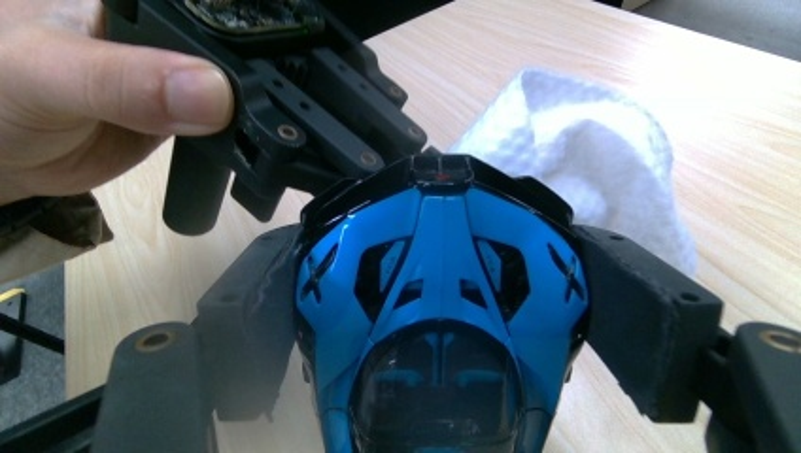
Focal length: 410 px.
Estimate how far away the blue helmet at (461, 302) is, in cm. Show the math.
Actual size ≈ 5.6 cm
Opposite edges: (297, 302), (586, 302)
Apparent size = 586 − 297 = 289 px
Depth = focal length × actual size / apparent size = 410 × 5.6 / 289 = 7.9 cm
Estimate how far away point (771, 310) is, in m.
0.218
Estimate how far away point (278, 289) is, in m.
0.076
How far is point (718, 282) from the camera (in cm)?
23.3
